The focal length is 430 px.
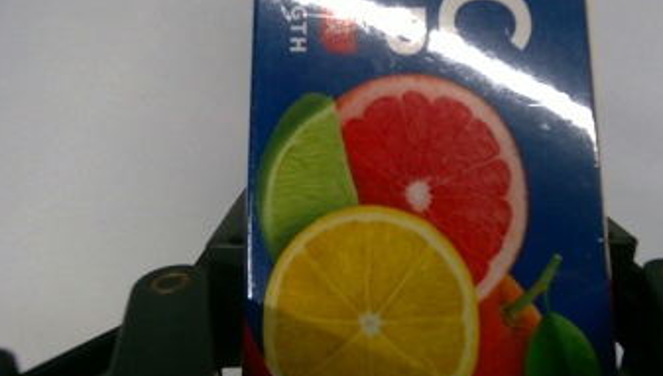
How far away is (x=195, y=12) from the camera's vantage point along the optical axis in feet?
0.58

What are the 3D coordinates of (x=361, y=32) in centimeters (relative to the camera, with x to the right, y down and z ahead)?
(0.4, -2.3, 6.2)

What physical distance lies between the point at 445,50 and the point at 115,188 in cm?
14.7

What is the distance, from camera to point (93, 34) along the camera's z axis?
175mm

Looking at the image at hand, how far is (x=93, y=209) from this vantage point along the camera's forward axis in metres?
0.17

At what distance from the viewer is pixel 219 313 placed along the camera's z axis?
0.239 ft

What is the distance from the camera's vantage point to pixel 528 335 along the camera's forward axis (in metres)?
0.06

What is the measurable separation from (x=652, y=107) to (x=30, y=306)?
0.26 meters

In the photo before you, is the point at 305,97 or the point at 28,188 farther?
the point at 28,188

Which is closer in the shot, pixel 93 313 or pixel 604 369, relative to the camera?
pixel 604 369

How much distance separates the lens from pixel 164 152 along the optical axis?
169 mm

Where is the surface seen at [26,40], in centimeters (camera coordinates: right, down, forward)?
(-11.9, -5.8, 17.5)

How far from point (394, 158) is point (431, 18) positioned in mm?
21

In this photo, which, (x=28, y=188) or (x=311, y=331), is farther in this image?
(x=28, y=188)

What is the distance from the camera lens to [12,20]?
0.18 metres

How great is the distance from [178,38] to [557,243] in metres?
0.17

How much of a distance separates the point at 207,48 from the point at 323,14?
0.414 ft

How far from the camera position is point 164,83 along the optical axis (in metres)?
0.17

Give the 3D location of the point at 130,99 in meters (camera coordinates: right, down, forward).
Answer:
(-0.078, -0.035, 0.172)

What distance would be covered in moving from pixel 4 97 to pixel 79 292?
81mm

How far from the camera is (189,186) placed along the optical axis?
0.17 metres
